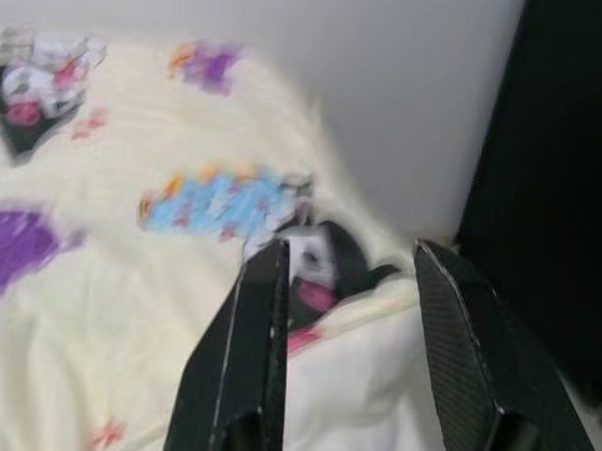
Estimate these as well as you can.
The spot at (474, 355) appears at a camera distance of 77 millimeters.
Along the camera's viewing axis, the spot at (266, 24) is 865 millimeters out.
From the lens, the spot at (160, 95) is about 674 millimeters away.
Between the spot at (187, 381) and the spot at (269, 214), the one closer to the camera is the spot at (187, 381).
